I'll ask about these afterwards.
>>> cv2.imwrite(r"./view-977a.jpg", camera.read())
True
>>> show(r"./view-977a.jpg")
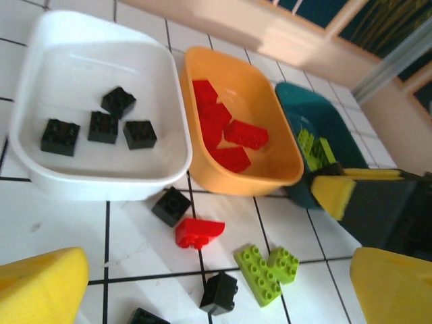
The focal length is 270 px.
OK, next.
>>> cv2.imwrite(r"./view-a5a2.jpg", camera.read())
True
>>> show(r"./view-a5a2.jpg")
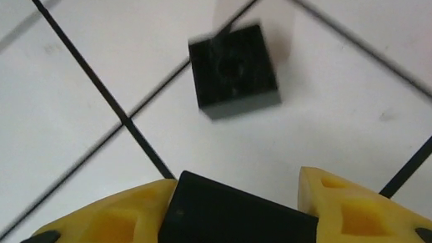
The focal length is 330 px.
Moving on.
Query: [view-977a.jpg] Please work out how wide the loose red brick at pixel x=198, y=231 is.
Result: 3.4cm
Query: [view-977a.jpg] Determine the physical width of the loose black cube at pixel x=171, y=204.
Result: 3.1cm
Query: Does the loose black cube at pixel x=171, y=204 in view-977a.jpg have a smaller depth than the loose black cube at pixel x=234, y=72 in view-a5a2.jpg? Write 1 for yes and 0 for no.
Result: 0
